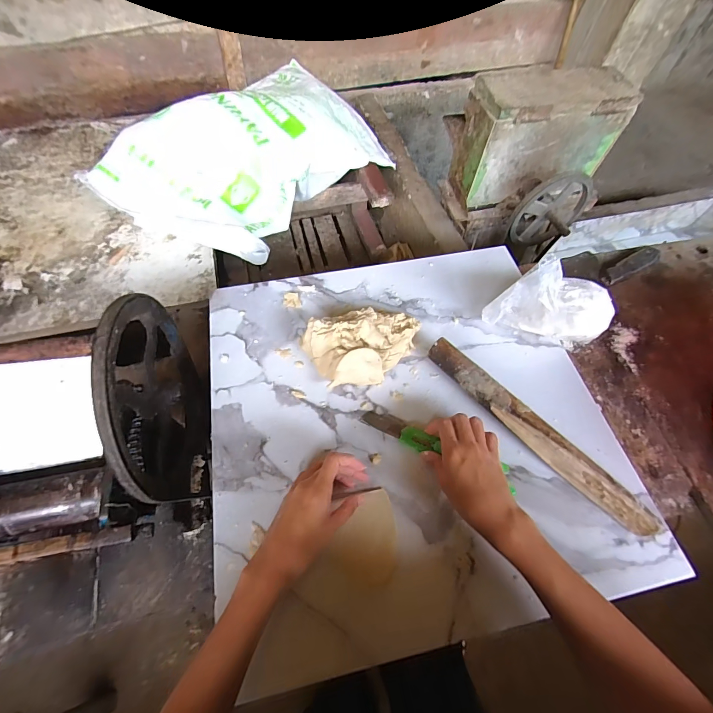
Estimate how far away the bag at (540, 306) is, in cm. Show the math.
Opposite edges: (499, 295), (607, 329)
Actual size ≈ 15.2 cm
Size in the image = √((607 - 499)² + (329 - 295)²) = 113 px
Focal length ≈ 360 px
Distance from the camera = focal length × actual size / size in the image = 360 × 15.2 / 113 = 48.4 cm
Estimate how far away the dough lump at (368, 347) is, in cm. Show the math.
Opposite edges: (301, 342), (419, 330)
Actual size ≈ 15.8 cm
Size in the image = √((419 - 301)² + (342 - 330)²) = 119 px
Distance from the camera = focal length × actual size / size in the image = 360 × 15.8 / 119 = 47.8 cm
